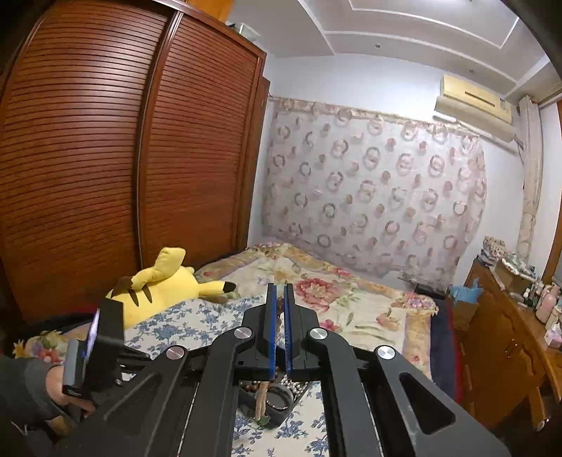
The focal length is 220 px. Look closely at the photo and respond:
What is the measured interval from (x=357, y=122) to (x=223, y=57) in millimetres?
1405

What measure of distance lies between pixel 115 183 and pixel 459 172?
95.88 inches

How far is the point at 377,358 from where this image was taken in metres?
0.063

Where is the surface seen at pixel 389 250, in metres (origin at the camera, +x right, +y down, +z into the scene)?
(1.061, 0.123, 1.903)

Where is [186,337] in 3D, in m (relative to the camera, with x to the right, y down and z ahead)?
(-0.214, 0.229, 0.427)

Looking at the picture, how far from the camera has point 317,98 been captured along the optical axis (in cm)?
190.0

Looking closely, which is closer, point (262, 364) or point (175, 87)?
point (262, 364)

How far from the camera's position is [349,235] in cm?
207.0

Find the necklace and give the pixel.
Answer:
(261, 401)

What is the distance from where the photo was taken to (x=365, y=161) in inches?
72.45

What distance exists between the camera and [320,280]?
4.312 feet

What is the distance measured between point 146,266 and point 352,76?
7.818 feet

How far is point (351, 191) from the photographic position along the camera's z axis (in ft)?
6.456

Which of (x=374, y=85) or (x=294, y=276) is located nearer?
(x=294, y=276)

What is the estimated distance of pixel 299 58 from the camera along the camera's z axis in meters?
1.846

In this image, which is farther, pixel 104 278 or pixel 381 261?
pixel 381 261

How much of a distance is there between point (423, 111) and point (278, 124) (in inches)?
60.17

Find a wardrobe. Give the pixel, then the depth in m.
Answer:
[105, 168], 0.618 m

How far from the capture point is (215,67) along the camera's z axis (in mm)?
845
